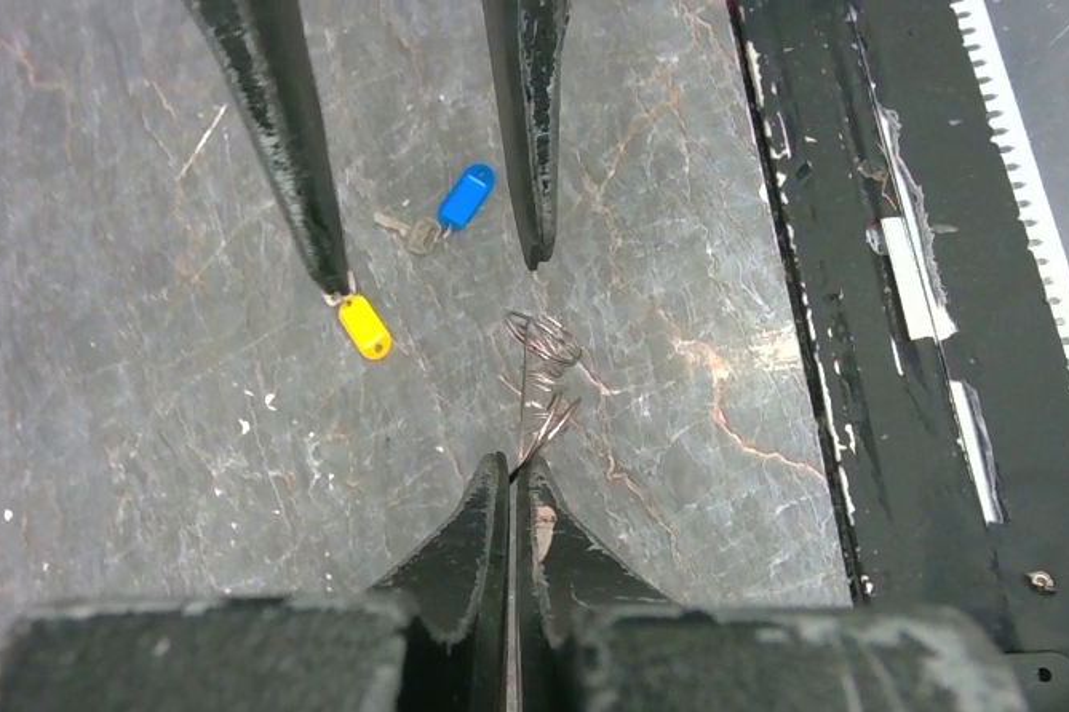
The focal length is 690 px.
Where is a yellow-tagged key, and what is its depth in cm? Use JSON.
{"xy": [360, 318], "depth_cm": 44.7}
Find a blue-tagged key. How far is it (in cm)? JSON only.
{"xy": [459, 208], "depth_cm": 44.3}
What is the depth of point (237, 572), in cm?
43.5
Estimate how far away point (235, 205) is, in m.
0.500
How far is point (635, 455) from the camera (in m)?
0.385
